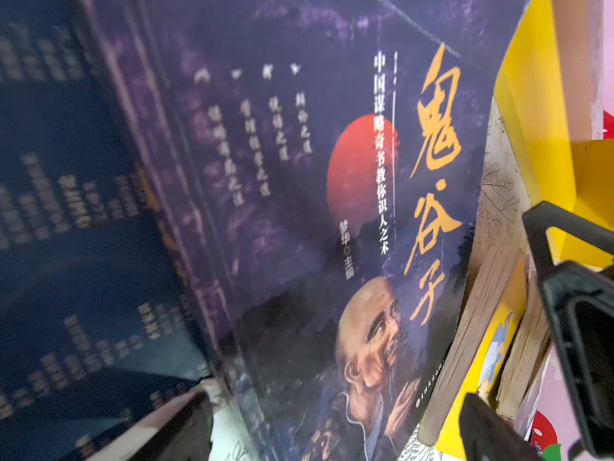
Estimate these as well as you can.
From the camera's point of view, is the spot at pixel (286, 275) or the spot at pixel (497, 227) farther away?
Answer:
spot at pixel (497, 227)
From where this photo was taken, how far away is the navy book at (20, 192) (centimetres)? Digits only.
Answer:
6.6
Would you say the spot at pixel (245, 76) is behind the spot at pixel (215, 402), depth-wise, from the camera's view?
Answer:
No.
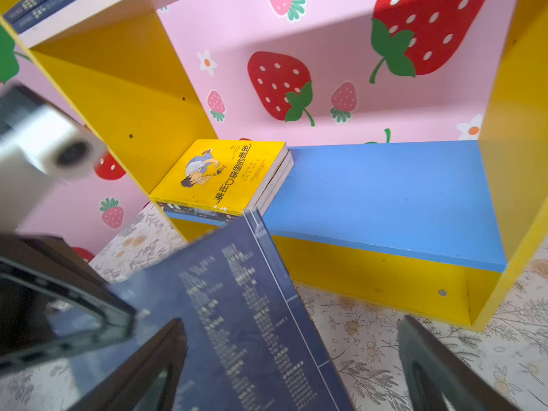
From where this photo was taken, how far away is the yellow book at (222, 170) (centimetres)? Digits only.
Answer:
39.0
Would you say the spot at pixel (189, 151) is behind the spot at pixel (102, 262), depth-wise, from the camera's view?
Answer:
No.
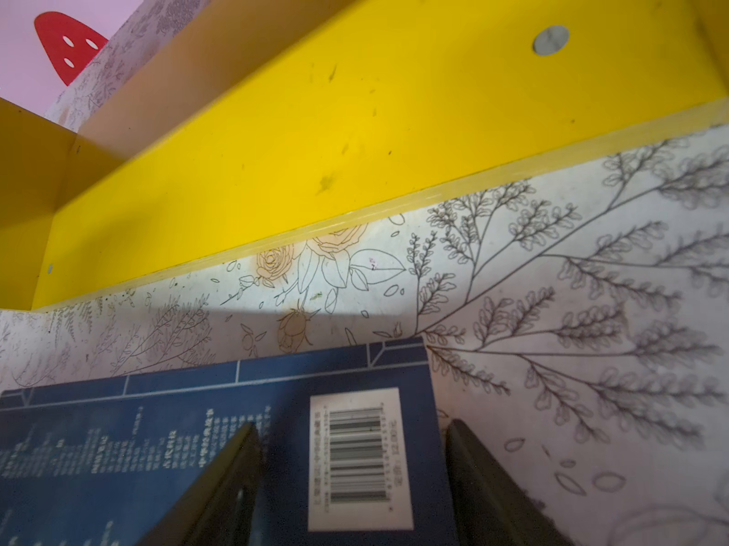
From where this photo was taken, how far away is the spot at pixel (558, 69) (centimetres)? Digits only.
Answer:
9.4
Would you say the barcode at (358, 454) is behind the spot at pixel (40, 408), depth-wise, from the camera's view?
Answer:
No.
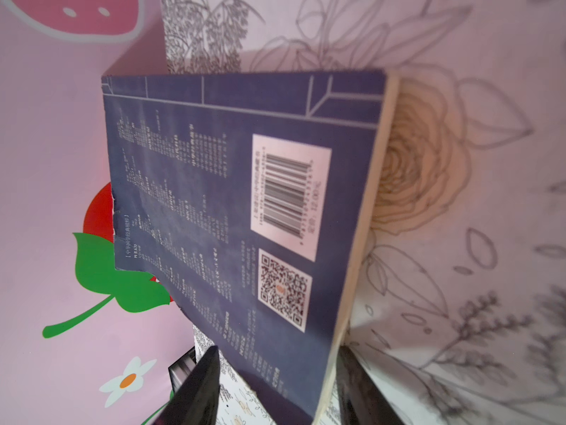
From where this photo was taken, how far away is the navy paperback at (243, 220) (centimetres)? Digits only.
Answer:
9.3
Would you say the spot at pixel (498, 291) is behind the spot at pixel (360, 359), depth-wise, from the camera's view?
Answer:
No.
